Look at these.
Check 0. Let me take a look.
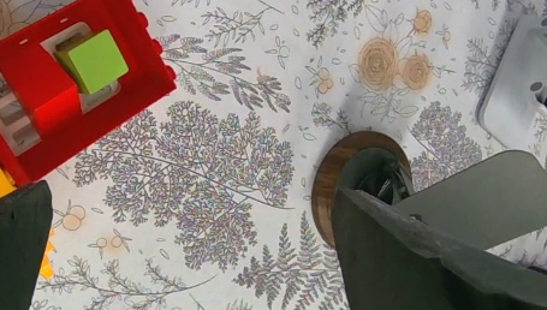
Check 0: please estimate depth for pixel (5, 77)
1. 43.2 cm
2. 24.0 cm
2. 24.0 cm
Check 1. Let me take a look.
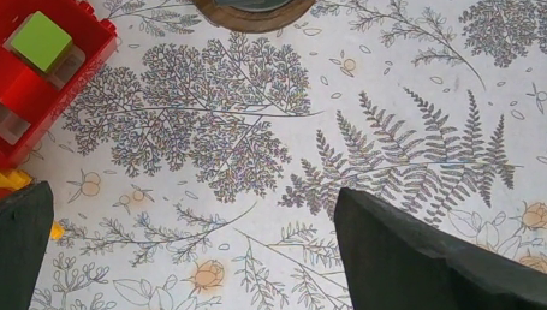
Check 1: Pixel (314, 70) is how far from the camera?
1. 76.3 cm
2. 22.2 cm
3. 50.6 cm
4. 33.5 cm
4. 33.5 cm
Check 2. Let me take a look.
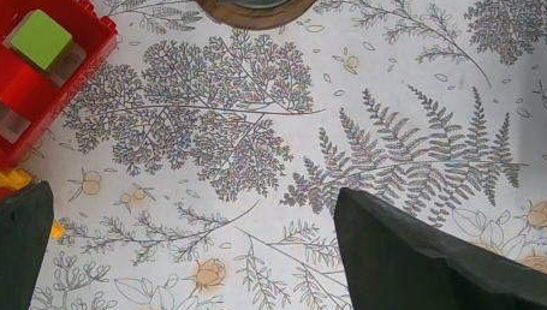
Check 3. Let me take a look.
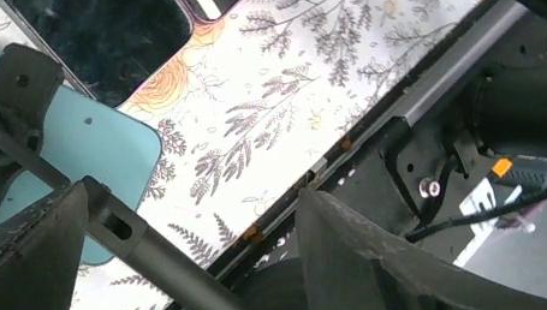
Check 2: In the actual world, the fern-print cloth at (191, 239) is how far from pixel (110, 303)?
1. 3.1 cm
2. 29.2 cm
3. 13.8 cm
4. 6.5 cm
4. 6.5 cm
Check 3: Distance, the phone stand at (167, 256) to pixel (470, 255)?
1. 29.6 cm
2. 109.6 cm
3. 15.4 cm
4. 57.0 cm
1. 29.6 cm
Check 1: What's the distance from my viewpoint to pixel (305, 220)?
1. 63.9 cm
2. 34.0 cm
2. 34.0 cm
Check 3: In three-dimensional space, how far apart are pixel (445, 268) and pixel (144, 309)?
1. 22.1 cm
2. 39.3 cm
1. 22.1 cm
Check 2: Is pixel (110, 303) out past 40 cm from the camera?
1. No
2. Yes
1. No
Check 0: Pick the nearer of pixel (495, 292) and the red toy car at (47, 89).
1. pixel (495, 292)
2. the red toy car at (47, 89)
1. pixel (495, 292)
